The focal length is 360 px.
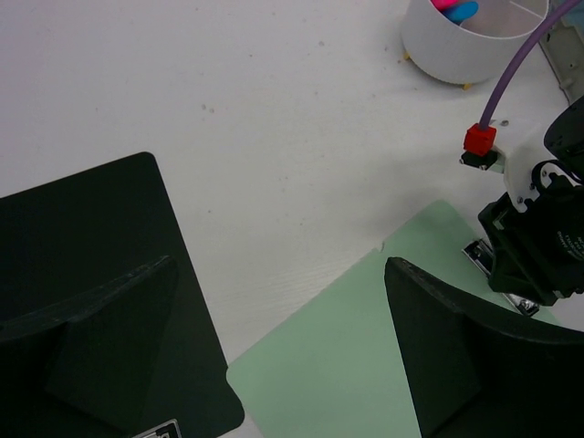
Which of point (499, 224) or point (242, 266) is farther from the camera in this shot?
point (242, 266)

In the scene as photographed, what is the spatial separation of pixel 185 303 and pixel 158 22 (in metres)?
0.377

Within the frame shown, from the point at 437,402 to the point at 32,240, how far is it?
1.360ft

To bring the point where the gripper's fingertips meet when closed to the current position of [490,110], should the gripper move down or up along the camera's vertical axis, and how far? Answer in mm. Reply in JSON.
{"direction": "up", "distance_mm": 110}

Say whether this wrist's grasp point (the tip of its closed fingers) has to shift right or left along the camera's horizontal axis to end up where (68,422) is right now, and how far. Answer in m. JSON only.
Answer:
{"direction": "left", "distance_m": 0.046}

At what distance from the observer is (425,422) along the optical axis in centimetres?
10.5

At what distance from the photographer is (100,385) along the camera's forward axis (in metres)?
0.091

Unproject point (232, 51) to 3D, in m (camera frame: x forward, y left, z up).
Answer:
(0.466, 0.082, 0.227)

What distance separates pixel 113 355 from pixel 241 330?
265 mm

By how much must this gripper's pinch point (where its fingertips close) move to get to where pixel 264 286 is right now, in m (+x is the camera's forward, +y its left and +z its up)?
(0.220, 0.025, -0.049)

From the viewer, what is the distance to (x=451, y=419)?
0.088m

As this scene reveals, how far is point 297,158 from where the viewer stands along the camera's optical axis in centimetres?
42.1

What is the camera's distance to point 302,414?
1.093 ft

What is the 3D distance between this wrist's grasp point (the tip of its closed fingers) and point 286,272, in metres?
0.229

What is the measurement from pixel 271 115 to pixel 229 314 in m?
0.241

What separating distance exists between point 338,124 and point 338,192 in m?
0.091

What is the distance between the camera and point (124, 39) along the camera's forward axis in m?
0.461

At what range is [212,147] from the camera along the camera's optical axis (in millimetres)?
418

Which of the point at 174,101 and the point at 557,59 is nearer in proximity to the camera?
the point at 174,101

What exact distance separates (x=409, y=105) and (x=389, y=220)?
0.537 ft

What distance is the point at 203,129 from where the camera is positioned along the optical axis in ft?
1.394

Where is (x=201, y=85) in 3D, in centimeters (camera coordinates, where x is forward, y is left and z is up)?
(44.6, 11.7, 17.4)

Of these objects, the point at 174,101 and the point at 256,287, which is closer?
the point at 256,287

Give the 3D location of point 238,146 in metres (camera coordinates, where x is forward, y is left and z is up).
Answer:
(0.420, 0.066, 0.091)

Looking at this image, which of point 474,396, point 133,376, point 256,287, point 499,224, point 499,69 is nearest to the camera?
point 474,396

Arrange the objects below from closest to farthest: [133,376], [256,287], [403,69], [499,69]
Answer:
1. [133,376]
2. [256,287]
3. [499,69]
4. [403,69]

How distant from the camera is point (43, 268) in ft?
1.176
